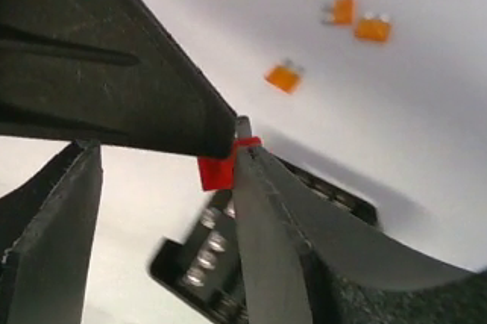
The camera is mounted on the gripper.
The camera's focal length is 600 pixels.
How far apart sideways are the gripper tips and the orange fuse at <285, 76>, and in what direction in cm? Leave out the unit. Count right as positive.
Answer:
7.1
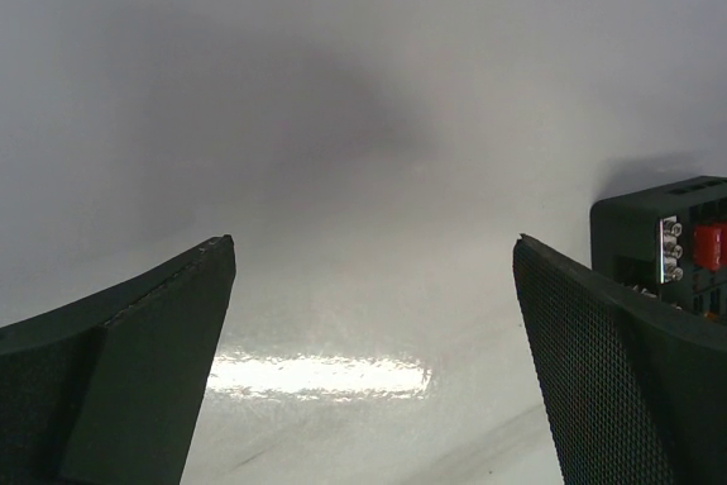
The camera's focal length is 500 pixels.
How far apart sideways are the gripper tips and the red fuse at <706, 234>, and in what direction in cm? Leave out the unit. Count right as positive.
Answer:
15.4
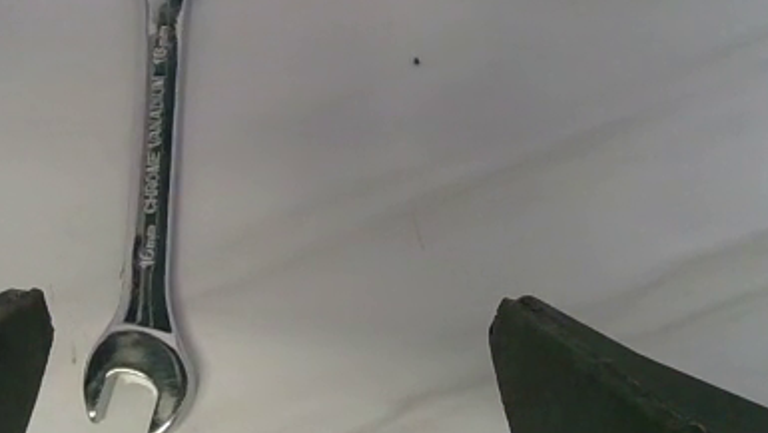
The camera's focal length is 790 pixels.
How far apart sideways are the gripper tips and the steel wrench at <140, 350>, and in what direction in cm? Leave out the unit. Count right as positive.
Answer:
-3.6
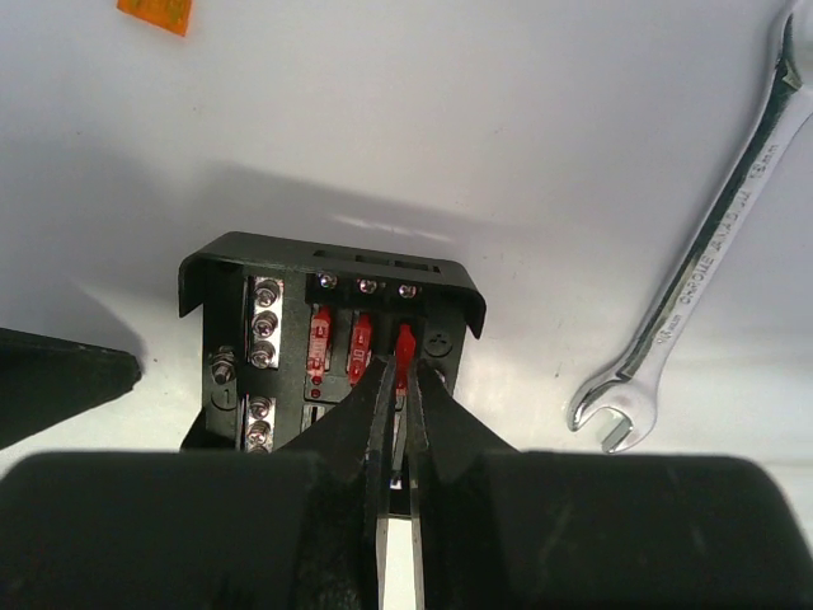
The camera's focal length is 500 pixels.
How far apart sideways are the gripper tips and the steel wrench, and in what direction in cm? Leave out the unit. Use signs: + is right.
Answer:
8.6
